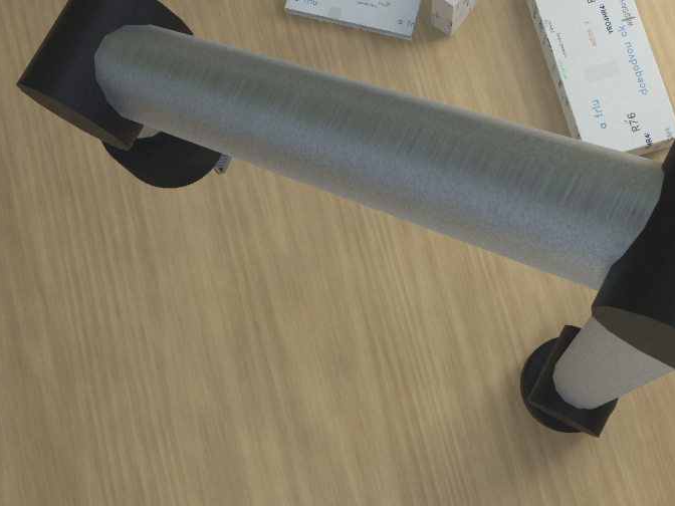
(1) What's the distance from my viewpoint to the surface at (632, 100)? Report lengths in mm.
Solution: 964
(2) So how far away from us is the surface at (566, 322) in this picture? Report lengths in mm.
Solution: 966
(3) Work out how much farther the surface at (582, 8) lies from the camera than the surface at (600, 418) does. Report lengths in mm.
Solution: 154
(4) Guess how far the surface at (489, 17) is from the lens. Report lengths in mm.
Solution: 1033
(5) Check: the surface at (627, 35) nearer than 550 millimetres to camera? True or false?
Solution: false
(6) I want to know how far the surface at (599, 128) is from the camera. Report lengths in mm.
Solution: 962
